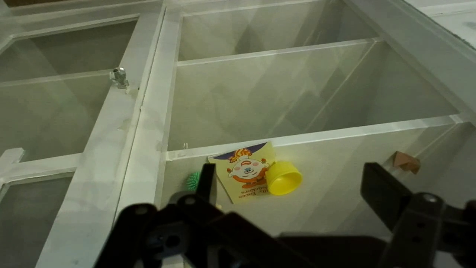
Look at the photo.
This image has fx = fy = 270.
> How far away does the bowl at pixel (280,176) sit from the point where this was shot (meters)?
Estimated at 0.424 m.
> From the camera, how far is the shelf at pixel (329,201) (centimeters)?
Roughly 56.6 cm.
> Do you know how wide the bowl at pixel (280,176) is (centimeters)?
Roughly 5.9 cm.
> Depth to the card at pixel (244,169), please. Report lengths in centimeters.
The depth is 45.7 cm.
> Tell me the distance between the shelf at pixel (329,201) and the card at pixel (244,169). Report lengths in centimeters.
Close to 22.3 cm.
